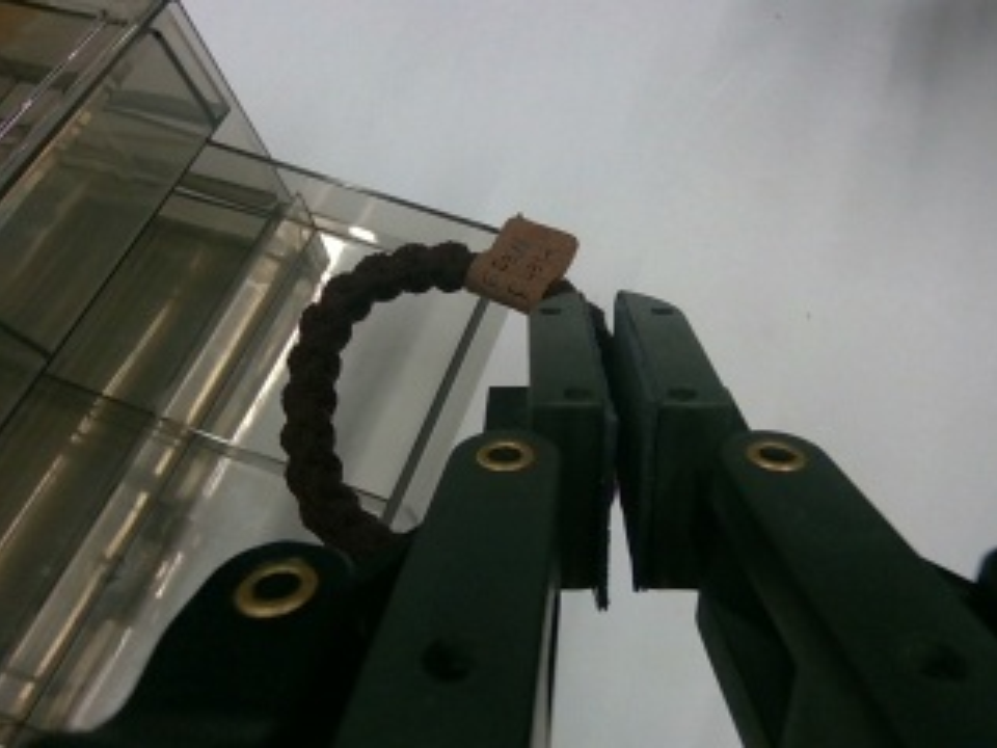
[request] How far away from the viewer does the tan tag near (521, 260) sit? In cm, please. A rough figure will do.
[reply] Approximately 10 cm
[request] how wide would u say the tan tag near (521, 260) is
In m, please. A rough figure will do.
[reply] Approximately 0.01 m
